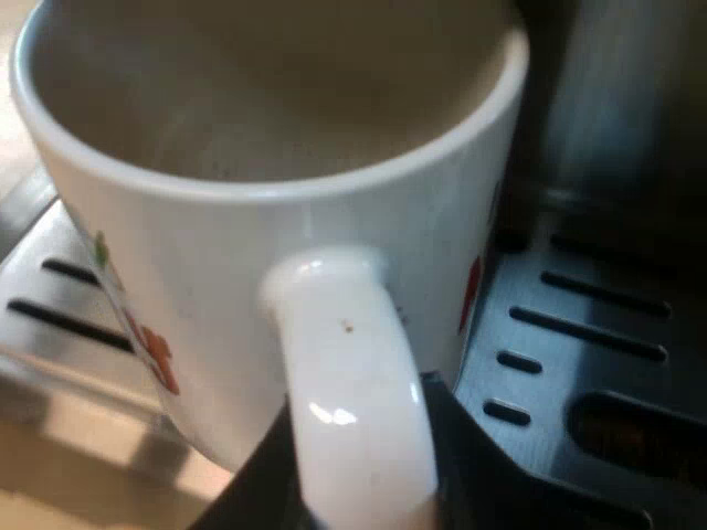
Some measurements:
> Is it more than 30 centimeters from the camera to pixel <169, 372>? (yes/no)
No
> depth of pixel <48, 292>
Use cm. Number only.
19.9
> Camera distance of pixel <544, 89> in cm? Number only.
18.7
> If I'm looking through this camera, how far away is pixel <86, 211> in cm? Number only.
10.4
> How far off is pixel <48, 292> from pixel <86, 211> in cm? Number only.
10.8
